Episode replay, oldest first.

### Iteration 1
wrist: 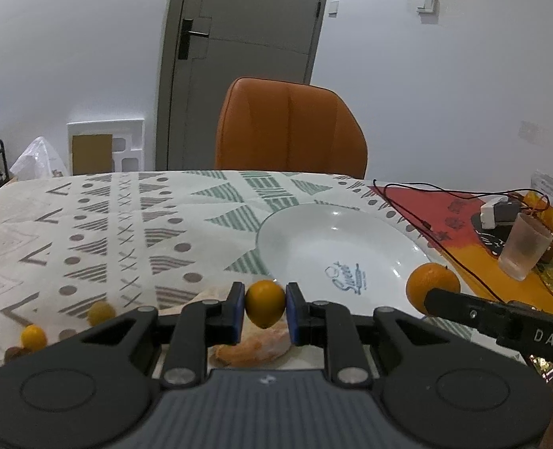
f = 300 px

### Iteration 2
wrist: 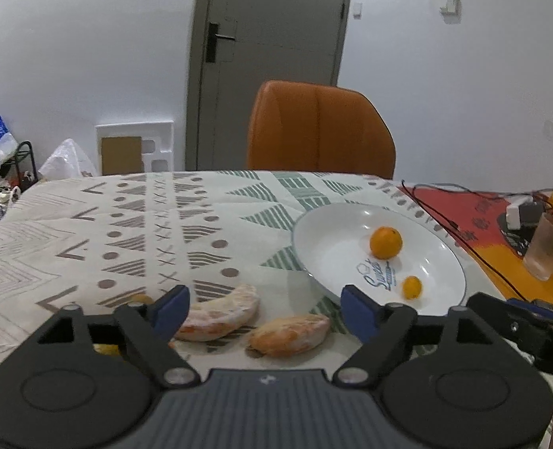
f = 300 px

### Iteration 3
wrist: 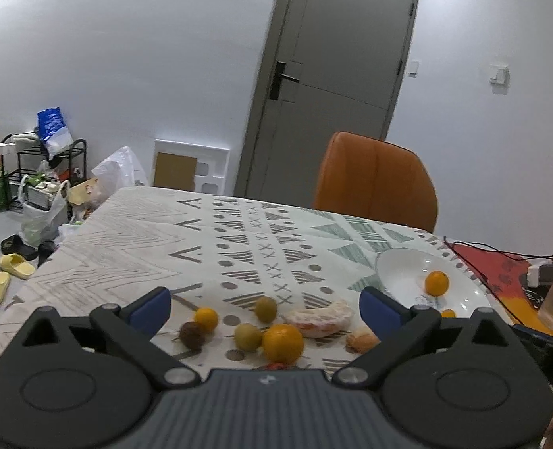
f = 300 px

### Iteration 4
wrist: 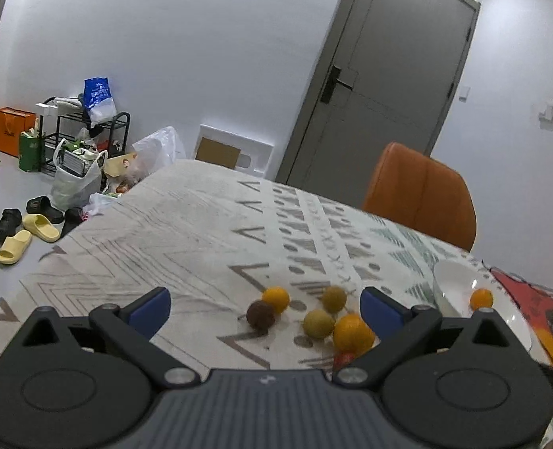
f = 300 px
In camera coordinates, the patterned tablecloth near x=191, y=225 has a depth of 340 mm.
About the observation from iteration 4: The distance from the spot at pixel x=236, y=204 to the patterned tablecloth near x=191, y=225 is 105 mm.
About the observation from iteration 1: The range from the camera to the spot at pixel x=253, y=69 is 1532 mm.
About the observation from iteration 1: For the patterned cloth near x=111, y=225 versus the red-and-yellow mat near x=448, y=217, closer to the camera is the patterned cloth.
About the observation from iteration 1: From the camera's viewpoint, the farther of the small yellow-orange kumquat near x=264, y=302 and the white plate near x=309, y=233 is the white plate.
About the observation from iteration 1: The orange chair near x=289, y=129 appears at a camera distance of 817 mm.
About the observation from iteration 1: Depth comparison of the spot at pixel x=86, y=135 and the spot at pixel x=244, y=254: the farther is the spot at pixel x=86, y=135.
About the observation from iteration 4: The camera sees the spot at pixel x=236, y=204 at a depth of 431 mm.
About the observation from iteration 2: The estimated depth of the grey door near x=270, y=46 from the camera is 1459 mm.
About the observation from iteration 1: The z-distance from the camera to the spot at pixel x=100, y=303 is 205 mm.
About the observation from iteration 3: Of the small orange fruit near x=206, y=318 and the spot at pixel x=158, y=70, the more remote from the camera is the spot at pixel x=158, y=70.
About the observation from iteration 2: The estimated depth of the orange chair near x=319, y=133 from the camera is 826 mm.
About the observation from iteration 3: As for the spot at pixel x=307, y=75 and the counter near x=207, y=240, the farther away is the spot at pixel x=307, y=75.
